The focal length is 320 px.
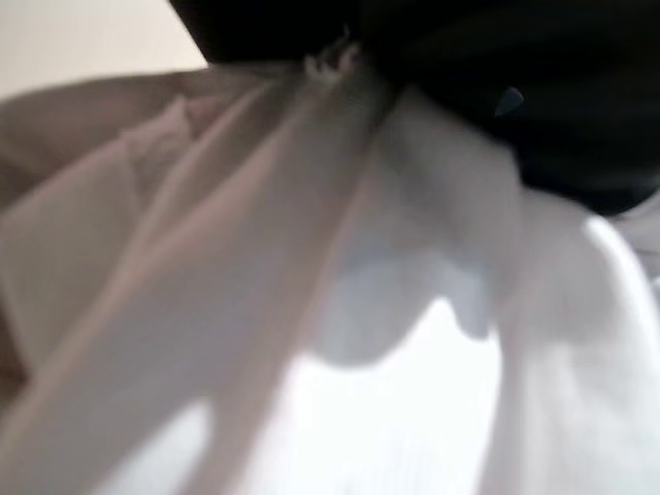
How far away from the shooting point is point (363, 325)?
0.211ft

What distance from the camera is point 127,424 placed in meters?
0.057

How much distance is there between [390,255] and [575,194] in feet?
0.190

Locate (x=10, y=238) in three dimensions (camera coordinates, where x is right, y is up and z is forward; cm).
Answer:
(-8.7, 0.7, 8.6)

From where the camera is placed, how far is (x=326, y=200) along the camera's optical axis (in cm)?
7.6

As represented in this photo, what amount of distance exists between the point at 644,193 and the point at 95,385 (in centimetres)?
13.6

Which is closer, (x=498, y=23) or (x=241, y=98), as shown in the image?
(x=498, y=23)

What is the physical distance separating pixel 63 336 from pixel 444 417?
0.093 meters

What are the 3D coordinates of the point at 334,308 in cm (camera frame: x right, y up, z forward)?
(-0.1, -0.9, 6.4)

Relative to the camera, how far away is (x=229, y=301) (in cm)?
6.7

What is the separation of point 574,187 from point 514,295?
0.120ft

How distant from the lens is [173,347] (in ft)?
0.208

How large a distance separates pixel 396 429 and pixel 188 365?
0.041m

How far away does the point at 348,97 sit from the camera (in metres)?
0.082

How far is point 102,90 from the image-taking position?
0.097m

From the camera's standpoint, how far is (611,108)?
0.067 metres

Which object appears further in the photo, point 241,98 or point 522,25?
point 241,98

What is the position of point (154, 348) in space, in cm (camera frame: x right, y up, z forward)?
(-3.5, -1.6, 6.3)

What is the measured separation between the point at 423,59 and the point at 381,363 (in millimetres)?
68

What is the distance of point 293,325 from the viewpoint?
0.066 metres
